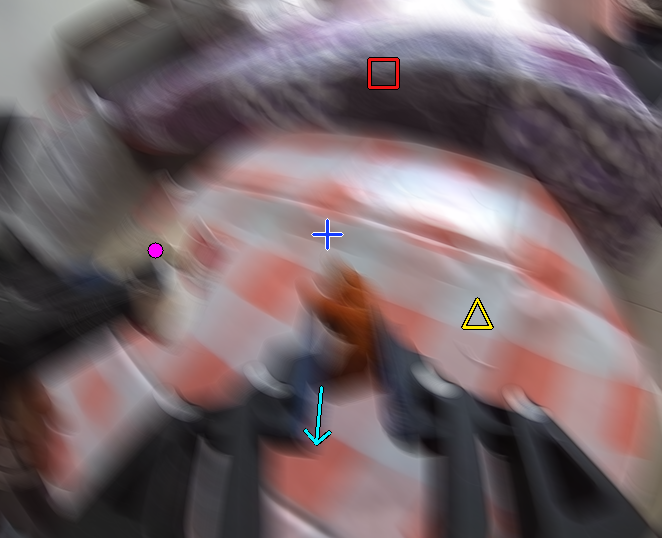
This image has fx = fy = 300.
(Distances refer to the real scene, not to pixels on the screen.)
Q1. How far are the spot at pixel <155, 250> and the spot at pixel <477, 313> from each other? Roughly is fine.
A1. 9 inches

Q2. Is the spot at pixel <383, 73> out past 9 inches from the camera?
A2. Yes

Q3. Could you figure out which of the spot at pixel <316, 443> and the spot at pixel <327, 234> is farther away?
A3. The spot at pixel <327, 234>

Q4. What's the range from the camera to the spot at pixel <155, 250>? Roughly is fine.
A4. 6 inches

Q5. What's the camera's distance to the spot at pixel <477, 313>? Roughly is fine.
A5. 8 inches

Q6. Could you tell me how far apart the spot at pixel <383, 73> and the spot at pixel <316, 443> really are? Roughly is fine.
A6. 18 inches

